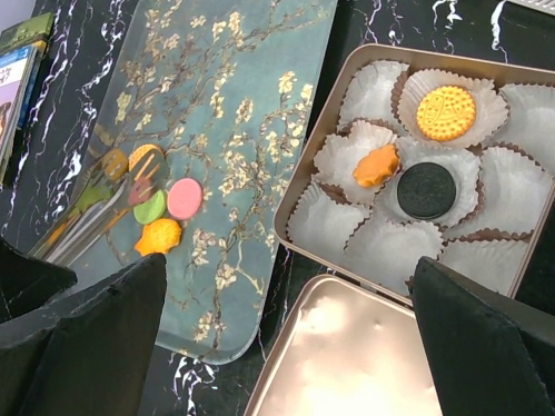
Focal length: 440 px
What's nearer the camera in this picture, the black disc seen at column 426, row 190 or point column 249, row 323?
From the camera's viewpoint, the closer of the black disc seen at column 426, row 190 and point column 249, row 323 is the black disc seen at column 426, row 190.

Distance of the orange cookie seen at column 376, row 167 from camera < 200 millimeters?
No

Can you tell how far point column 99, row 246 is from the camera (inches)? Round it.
Point column 99, row 246 sits 21 inches from the camera.

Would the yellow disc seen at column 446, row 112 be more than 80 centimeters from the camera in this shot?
No

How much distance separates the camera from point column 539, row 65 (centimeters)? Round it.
The range from the camera to point column 539, row 65 is 35 centimeters.

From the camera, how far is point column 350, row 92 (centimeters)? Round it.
In camera coordinates, point column 350, row 92 has a depth of 39 centimeters.

